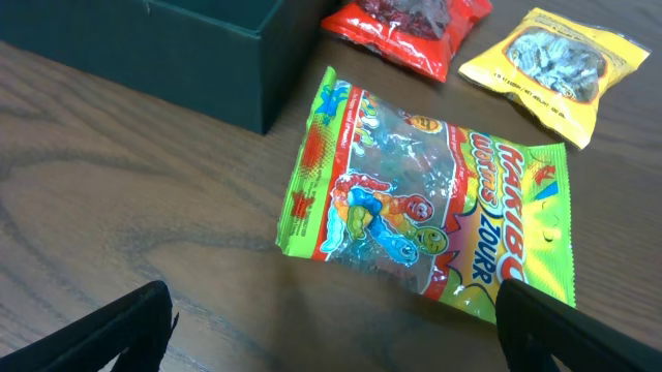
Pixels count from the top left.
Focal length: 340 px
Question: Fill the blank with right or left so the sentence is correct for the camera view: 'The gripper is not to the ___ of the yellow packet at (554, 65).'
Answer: Right

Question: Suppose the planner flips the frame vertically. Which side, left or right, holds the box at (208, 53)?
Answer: Left

